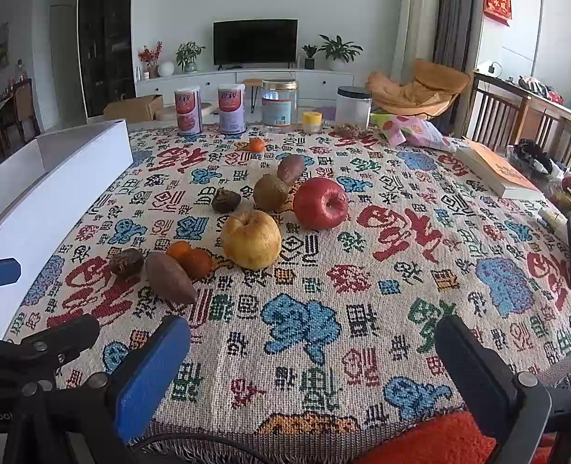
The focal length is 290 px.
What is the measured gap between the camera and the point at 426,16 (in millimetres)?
1958

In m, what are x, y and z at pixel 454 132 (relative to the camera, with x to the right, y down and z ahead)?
(1.544, -0.933, 2.232)

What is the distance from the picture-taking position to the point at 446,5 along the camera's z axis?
177.0 centimetres

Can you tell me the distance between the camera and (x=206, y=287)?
0.972ft

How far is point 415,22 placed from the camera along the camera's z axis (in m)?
2.04

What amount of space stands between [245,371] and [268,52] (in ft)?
10.04

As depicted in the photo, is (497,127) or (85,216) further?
(497,127)

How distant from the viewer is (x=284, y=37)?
2.46 m

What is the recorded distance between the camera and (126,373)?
6.8cm

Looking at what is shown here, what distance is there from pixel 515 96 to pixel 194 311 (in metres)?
2.55

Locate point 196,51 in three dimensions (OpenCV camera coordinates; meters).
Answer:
(-0.973, -1.886, 2.512)

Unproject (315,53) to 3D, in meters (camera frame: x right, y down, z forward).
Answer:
(0.272, -1.834, 2.557)

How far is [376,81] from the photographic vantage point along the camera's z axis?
197.2 cm

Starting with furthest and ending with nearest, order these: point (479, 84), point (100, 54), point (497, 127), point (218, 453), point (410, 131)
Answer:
point (100, 54) → point (479, 84) → point (497, 127) → point (410, 131) → point (218, 453)

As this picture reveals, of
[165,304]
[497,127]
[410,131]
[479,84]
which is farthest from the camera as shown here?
[479,84]

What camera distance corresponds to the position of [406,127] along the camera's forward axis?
0.61 m

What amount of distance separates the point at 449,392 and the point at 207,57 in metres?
3.27

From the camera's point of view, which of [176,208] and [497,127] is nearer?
[176,208]

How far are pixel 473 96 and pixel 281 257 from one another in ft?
8.30

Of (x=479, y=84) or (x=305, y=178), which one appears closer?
(x=305, y=178)

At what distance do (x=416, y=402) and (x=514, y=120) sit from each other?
2.18 metres

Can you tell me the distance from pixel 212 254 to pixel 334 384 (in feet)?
0.67

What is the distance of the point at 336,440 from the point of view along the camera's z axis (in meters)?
0.17
